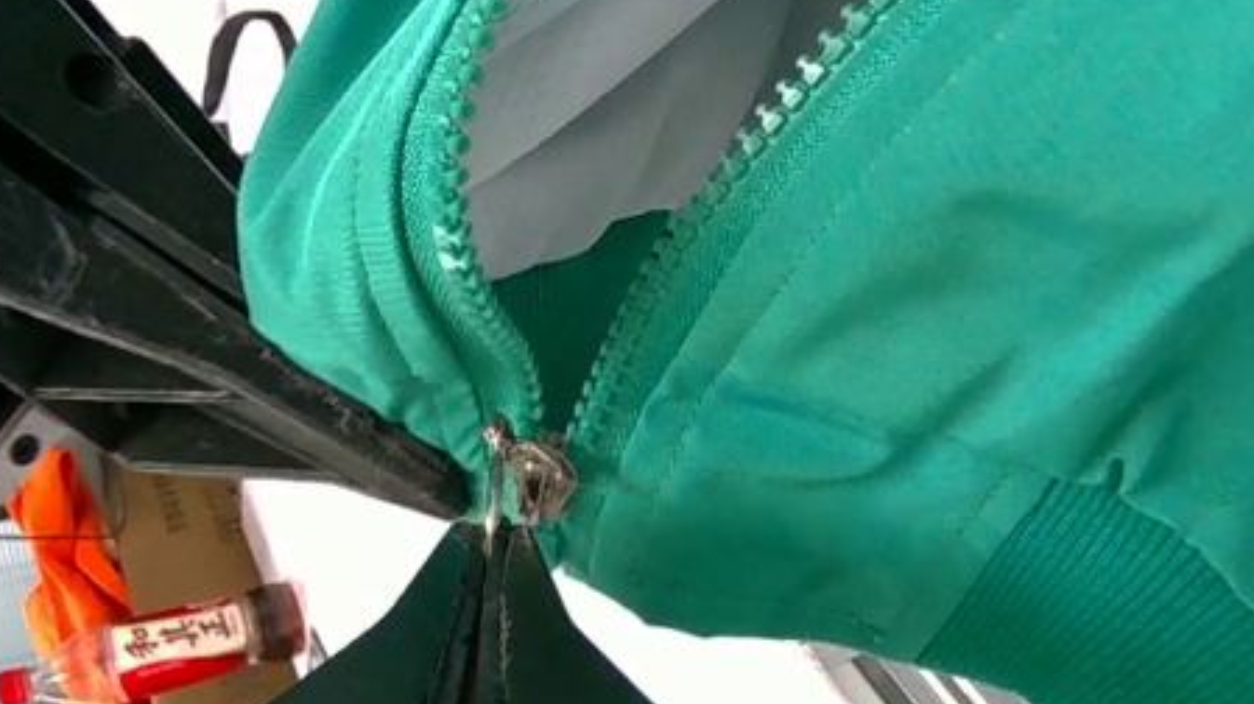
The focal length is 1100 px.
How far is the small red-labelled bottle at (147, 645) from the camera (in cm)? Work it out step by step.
True size ≈ 6.0 cm
Edges: (141, 618), (160, 694)
Size in pixels = √((160 - 141)² + (694 - 618)²) = 78 px
Distance from the camera = focal length · true size / size in pixels = 1100 · 6.0 / 78 = 84.6 cm
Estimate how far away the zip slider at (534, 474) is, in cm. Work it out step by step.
True size ≈ 1.2 cm
Edges: (491, 476), (577, 473)
Size in pixels = √((577 - 491)² + (476 - 473)²) = 86 px
Distance from the camera = focal length · true size / size in pixels = 1100 · 1.2 / 86 = 15.3 cm
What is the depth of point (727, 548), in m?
0.167
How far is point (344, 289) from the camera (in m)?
0.143
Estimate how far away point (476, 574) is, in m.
0.118
